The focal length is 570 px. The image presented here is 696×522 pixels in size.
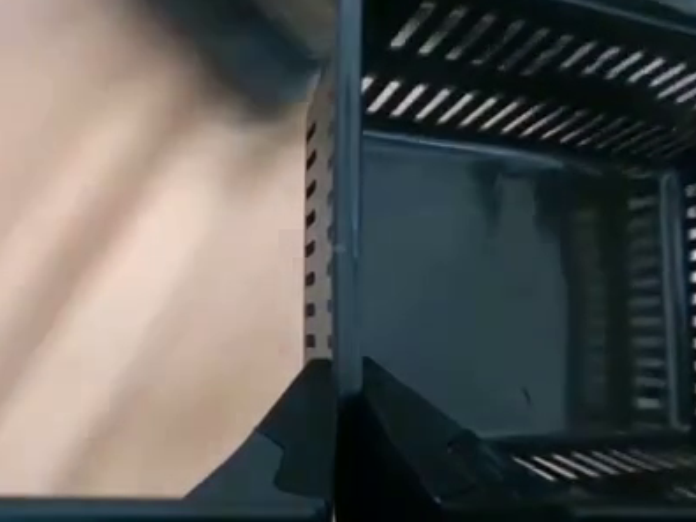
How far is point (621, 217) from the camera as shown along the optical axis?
8.88 inches

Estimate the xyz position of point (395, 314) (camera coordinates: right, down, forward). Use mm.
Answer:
(14, 17, 183)

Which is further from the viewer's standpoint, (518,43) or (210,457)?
(210,457)

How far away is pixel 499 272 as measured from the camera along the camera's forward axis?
20.1 centimetres

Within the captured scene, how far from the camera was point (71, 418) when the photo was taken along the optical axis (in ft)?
0.80

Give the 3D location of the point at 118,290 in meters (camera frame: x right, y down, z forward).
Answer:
(-0.115, 0.015, 0.274)

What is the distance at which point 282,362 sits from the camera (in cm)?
29.4

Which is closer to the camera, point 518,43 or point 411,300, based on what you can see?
point 518,43

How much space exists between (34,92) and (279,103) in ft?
0.47

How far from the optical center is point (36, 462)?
0.23 meters

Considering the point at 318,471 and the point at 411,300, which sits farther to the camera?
the point at 411,300

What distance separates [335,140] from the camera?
0.347ft

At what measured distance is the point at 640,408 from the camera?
0.706 feet

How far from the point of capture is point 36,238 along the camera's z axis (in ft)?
0.88

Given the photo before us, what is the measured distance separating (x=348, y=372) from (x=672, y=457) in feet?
0.52

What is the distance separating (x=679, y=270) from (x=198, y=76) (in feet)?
0.89

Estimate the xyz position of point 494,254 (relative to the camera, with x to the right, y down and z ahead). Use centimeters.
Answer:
(4.9, -0.2, 20.1)

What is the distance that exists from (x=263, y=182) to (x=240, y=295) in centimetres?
7.3

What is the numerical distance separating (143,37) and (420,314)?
10.30 inches

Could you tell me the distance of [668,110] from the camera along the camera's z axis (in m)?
0.20

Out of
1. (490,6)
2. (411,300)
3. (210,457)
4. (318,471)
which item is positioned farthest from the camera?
(210,457)

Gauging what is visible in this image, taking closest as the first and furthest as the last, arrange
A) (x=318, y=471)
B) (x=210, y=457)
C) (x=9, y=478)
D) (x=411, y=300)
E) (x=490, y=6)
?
(x=318, y=471)
(x=490, y=6)
(x=411, y=300)
(x=9, y=478)
(x=210, y=457)

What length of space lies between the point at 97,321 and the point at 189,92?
152mm
